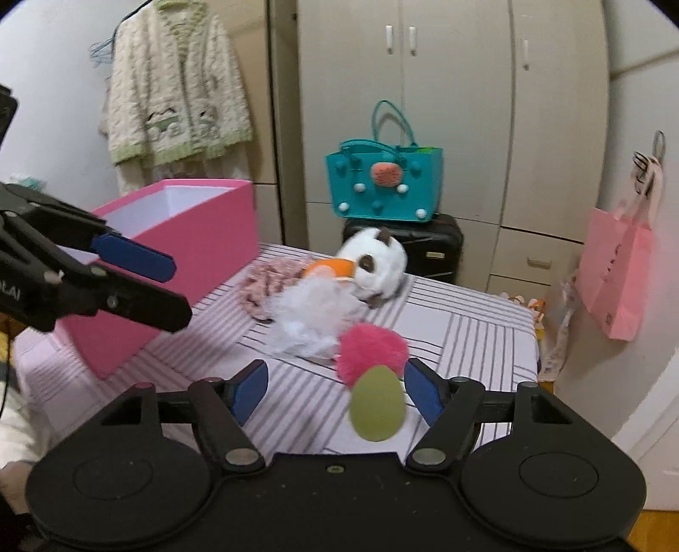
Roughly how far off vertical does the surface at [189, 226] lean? ~1 deg
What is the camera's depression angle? ~30 deg
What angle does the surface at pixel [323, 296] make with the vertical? ~39 deg
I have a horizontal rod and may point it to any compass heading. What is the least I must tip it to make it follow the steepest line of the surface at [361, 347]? ~23 deg
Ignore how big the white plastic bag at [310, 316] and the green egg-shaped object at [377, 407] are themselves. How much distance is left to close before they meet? ~44 millimeters
